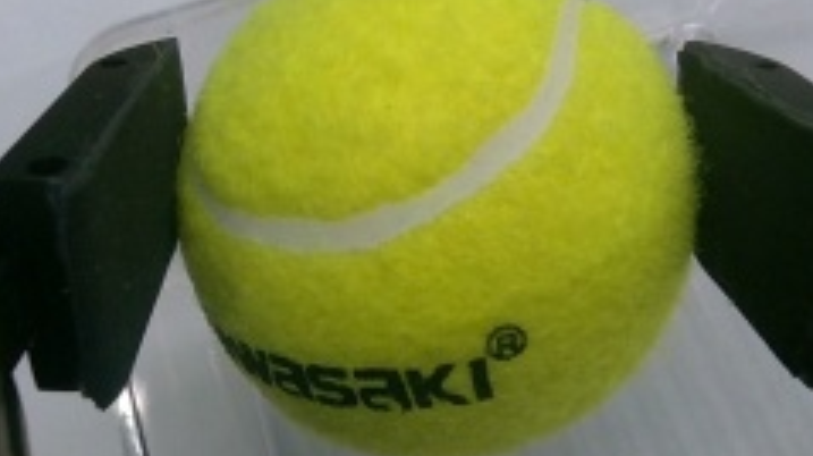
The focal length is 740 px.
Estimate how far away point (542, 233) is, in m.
0.066
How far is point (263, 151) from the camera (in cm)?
7.0
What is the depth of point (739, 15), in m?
0.205
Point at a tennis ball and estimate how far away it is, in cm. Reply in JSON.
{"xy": [437, 195], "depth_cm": 6.4}
